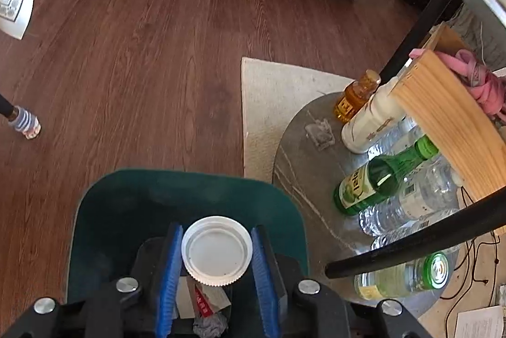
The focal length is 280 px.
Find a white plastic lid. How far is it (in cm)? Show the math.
Position in the image: (217, 250)
Edge pixels: (217, 215), (217, 286)
Span in the image = 286 - 215 = 71 px
Physical span ~ 3.1 cm
Depth = focal length * physical span / span in the image = 280 * 3.1 / 71 = 12.2 cm
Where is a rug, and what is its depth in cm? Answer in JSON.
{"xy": [273, 86], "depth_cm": 70.3}
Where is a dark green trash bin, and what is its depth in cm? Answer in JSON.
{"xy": [108, 224], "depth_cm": 31.1}
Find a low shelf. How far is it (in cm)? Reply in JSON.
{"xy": [292, 150], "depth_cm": 47.3}
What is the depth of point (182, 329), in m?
0.43
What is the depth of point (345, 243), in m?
0.41
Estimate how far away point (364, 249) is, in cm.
41.4
